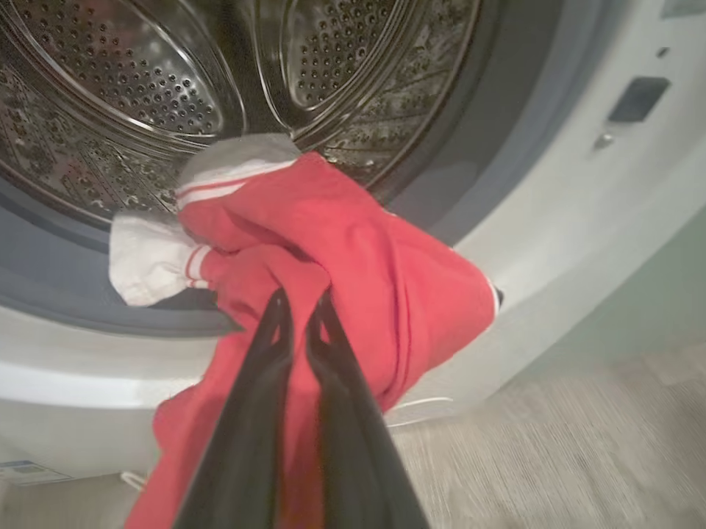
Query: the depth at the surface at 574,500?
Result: 56.7 cm
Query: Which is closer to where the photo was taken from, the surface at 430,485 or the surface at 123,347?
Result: the surface at 123,347
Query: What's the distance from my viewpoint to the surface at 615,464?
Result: 62.7 cm
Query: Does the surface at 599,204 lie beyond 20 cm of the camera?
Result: yes
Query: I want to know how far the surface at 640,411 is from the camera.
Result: 71.8 cm
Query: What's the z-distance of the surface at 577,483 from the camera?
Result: 58.7 cm
